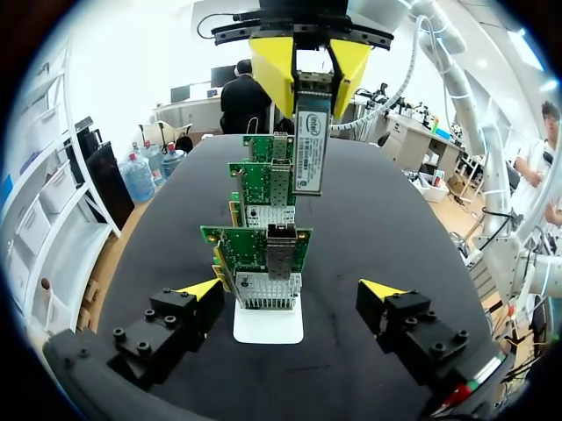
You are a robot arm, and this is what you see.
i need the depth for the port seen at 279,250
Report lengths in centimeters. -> Around 10.0 cm.
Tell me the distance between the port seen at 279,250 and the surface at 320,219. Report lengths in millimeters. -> About 235 mm, straight-line.
